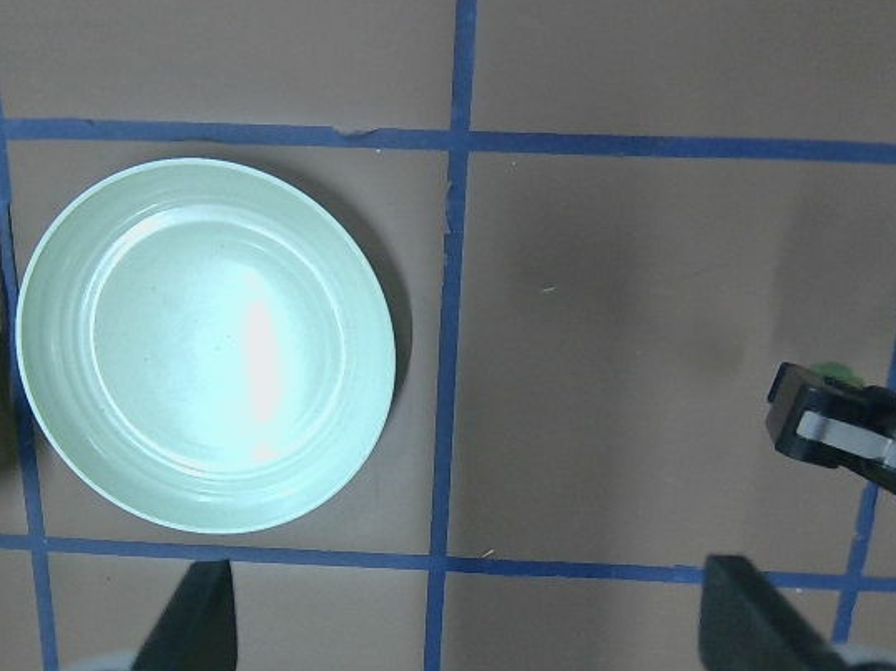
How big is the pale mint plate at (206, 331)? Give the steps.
Actual span ≈ 19.3 cm
Edges: (17, 346), (393, 346)
Span in pixels = 393 − 17 = 376 px
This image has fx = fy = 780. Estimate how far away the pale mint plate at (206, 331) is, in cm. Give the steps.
Distance from the camera = focal length × actual span ÷ span in pixels = 780 × 19.3 ÷ 376 = 40.0 cm
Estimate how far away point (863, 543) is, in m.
0.437
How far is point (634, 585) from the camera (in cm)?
45.1
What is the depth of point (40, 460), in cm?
44.5
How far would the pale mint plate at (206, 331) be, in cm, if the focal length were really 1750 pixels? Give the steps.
Distance from the camera = focal length × actual span ÷ span in pixels = 1750 × 19.3 ÷ 376 = 89.8 cm
